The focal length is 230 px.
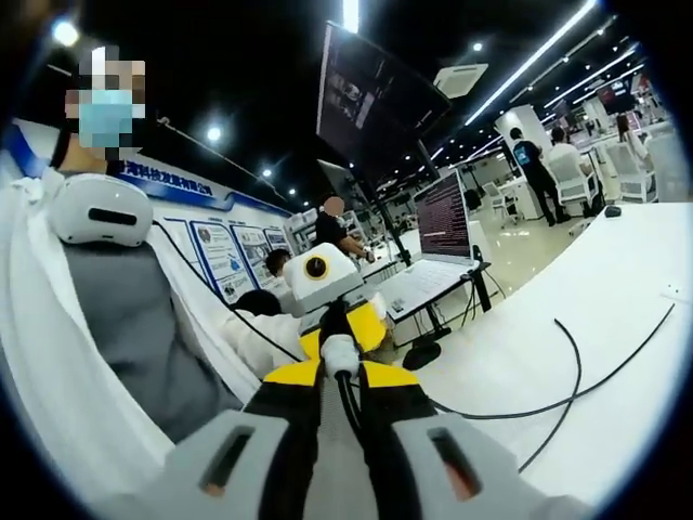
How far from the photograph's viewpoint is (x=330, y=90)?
580 mm

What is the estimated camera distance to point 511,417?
217mm

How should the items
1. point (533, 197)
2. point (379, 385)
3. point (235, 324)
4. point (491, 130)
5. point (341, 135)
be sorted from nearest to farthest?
point (379, 385) < point (235, 324) < point (341, 135) < point (533, 197) < point (491, 130)

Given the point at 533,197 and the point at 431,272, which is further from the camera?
the point at 533,197

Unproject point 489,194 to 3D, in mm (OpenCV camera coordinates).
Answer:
(2830, -1314, 3723)

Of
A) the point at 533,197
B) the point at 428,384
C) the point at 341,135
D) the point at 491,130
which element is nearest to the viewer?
the point at 428,384

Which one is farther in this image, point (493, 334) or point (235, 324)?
point (493, 334)

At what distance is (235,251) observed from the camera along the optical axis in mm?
2439

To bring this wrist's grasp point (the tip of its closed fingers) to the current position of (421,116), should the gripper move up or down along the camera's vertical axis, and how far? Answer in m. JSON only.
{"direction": "up", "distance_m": 0.396}

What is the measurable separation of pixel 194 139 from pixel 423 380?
3006 millimetres

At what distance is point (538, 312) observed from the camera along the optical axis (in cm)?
39.1

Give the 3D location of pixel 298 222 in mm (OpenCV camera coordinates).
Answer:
(-969, -778, 4504)

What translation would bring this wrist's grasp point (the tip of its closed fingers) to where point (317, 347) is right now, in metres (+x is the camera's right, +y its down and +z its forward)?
(-0.025, 0.002, 0.036)

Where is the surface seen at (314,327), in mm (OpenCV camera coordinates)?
(-28, 59, 195)

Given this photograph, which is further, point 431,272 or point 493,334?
point 431,272

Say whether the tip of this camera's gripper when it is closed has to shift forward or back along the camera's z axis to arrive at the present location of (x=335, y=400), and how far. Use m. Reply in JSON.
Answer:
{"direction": "forward", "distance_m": 0.177}

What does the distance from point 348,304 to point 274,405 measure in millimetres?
159

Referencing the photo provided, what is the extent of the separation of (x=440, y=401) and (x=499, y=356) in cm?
15.4

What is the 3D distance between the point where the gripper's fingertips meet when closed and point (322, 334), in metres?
0.055

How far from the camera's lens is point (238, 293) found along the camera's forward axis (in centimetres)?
217.5

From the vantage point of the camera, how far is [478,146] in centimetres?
450.4

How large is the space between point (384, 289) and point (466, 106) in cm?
499.1

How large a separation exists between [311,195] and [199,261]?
348.2 cm

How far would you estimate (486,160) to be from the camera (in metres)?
4.499

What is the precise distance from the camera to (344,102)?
0.585 metres

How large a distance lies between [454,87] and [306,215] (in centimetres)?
352.1

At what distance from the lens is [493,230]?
385.4 cm
